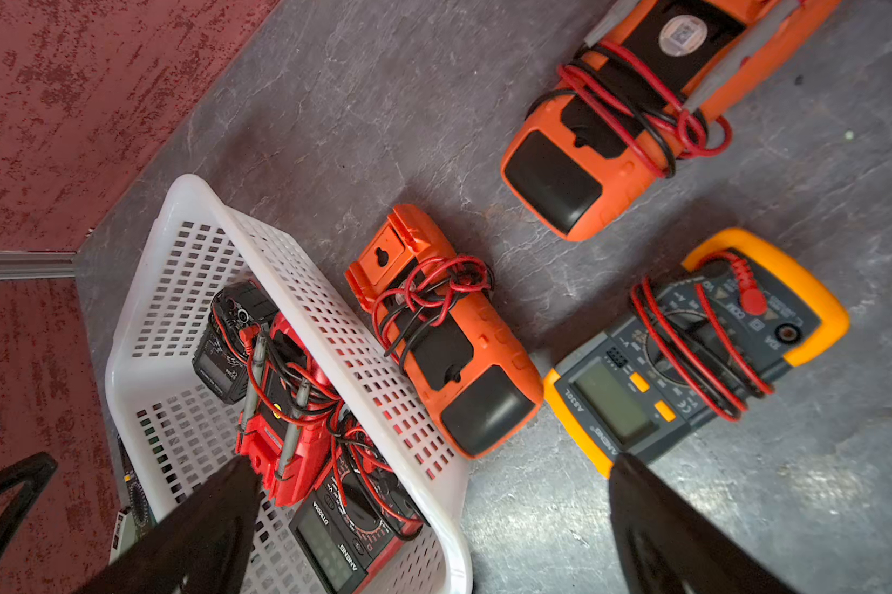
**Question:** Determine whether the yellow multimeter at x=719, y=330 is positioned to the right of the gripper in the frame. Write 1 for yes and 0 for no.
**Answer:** 1

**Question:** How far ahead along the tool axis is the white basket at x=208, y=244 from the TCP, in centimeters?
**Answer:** 25.3

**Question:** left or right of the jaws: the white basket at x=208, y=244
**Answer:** left

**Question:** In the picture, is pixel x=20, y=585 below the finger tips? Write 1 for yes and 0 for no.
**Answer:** 1

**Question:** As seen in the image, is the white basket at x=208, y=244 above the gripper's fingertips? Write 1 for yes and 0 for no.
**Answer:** 1

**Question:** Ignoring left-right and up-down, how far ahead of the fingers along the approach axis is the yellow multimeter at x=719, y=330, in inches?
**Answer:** 3.3

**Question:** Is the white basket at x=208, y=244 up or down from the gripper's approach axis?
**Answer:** down

